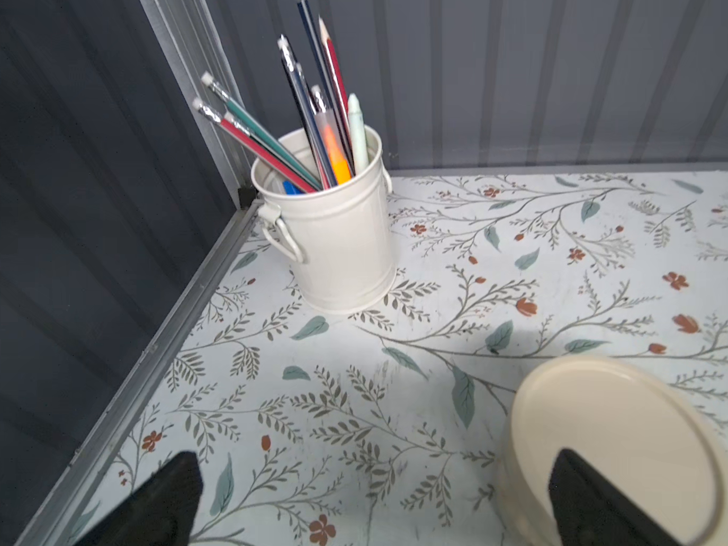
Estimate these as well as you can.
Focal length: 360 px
<question>How far left or right should I steer the arm to line up with the cream-lidded jar at [618, 445]?
1) left 99 millimeters
2) right 99 millimeters</question>
<answer>2) right 99 millimeters</answer>
<question>Report the distance the pen cup at [333, 247] lies ahead of the fingertips along the gripper's heading.
1) 167 millimeters
2) 280 millimeters
3) 469 millimeters</question>
<answer>1) 167 millimeters</answer>
<question>What's the approach distance from the fingertips to the cream-lidded jar at [618, 445]?
1) 66 millimeters
2) 19 millimeters
3) 35 millimeters
4) 10 millimeters</question>
<answer>3) 35 millimeters</answer>
<question>Q: lateral offset of the pen cup at [333, 247] from the end effector's fingertips.
1) left 28 millimeters
2) right 28 millimeters</question>
<answer>1) left 28 millimeters</answer>
